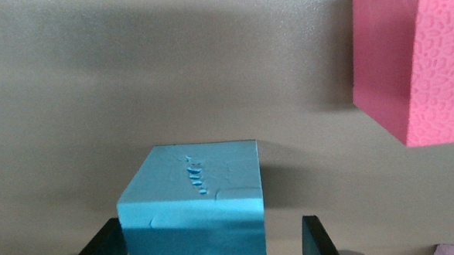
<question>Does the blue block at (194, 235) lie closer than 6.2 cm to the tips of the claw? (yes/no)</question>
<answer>Yes</answer>
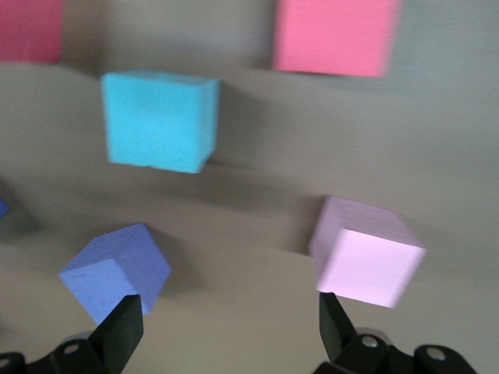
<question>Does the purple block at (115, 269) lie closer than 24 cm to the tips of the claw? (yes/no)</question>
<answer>Yes</answer>
